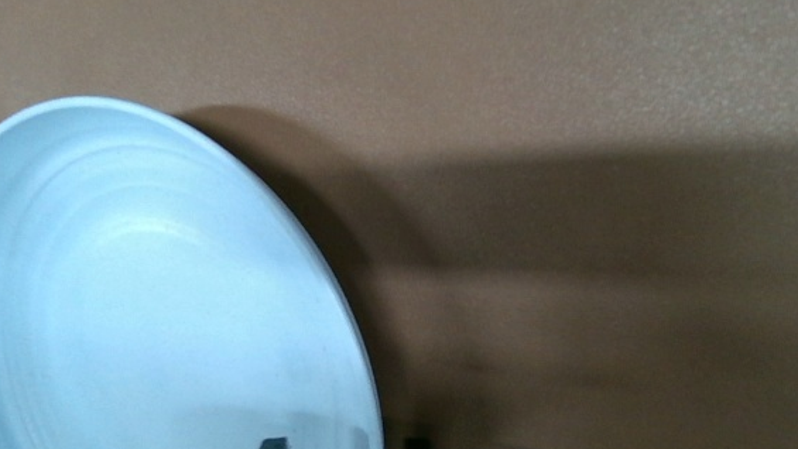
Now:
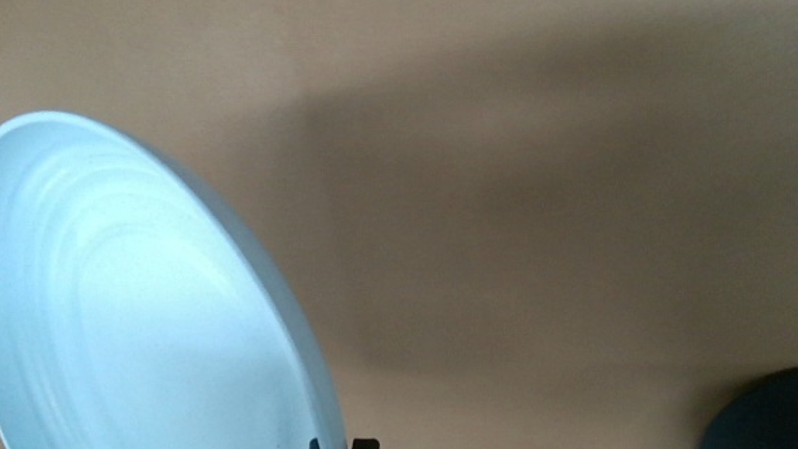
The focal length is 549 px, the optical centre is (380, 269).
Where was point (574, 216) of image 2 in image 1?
[378, 280]
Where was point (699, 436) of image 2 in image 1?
out of view
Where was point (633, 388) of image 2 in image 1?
out of view
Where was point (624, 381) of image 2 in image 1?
out of view
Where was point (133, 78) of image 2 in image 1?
out of view
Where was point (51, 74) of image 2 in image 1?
out of view
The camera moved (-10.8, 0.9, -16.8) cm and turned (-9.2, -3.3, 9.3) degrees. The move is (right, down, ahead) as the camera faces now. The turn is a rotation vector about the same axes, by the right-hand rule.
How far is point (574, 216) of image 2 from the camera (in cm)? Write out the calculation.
In image 1: (378, 280)
Lens distortion: small
Without the rotation = (378, 280) rotated by (9.2, 3.3, -9.3) degrees = (404, 189)
Disparity in x = 404 - 574 = -170 px
Pixels from centre = 404 - 380 = 24 px
Depth = (focal length * move right - pixels from centre * move ahead) / disparity = (549 * (-10.8) - 24 * (-16.8)) / (-170) = (-5929.2 - (-403.2)) / (-170) = -5526 / (-170) = 32.5 cm
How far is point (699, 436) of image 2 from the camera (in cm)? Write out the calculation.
In image 1: out of view, so can't triangulate
Depth by eye ~ 34.5 cm
